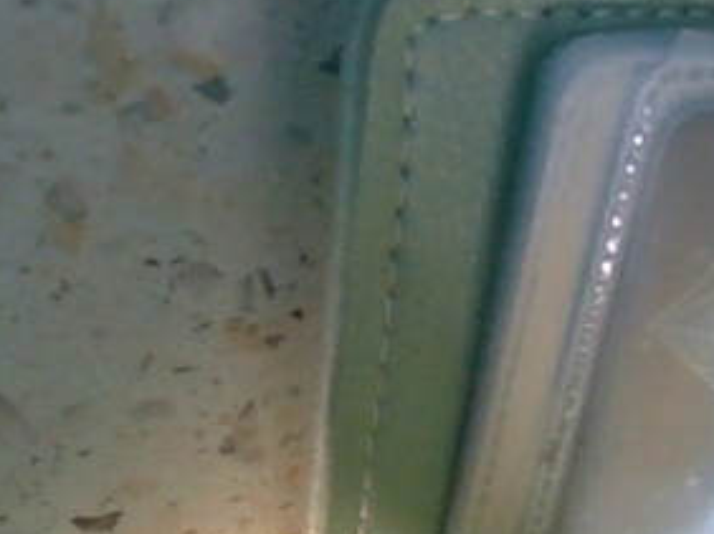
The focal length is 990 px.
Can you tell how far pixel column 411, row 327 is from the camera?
7.2cm.

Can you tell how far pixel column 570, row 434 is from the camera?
8.0cm.

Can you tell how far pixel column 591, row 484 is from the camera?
8.4cm.

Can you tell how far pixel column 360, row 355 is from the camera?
7.2cm.

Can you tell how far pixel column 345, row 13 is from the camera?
6.5cm.

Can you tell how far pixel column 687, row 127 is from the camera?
7.1cm.

